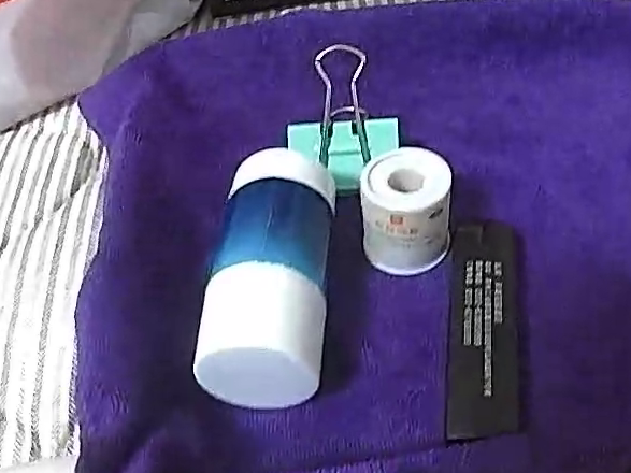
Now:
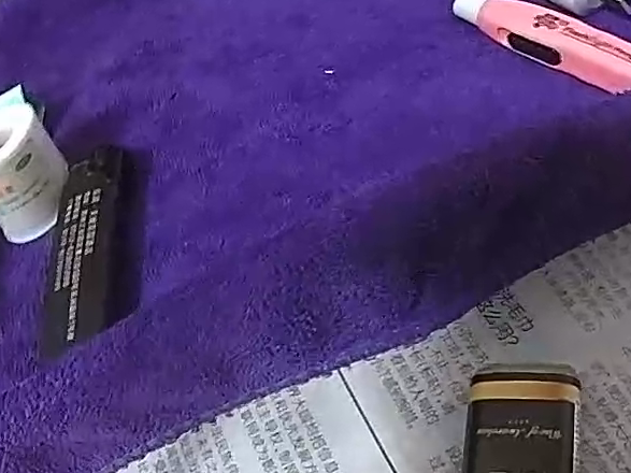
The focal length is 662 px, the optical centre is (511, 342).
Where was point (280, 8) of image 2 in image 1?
[622, 137]
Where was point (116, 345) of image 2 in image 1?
[596, 433]
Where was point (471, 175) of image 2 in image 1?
out of view
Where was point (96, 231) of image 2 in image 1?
[502, 304]
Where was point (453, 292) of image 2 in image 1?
out of view
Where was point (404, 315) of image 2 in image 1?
out of view
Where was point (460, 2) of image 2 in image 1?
out of view
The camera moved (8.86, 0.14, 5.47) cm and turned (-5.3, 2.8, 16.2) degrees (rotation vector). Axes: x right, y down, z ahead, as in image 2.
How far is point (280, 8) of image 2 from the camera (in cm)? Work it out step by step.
In image 1: (622, 137)
Lens distortion: too large to triangulate
Depth by eye ≈ 20.7 cm
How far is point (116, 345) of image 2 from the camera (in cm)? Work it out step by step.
In image 1: (596, 433)
Lens distortion: too large to triangulate
Depth by eye ≈ 10.6 cm
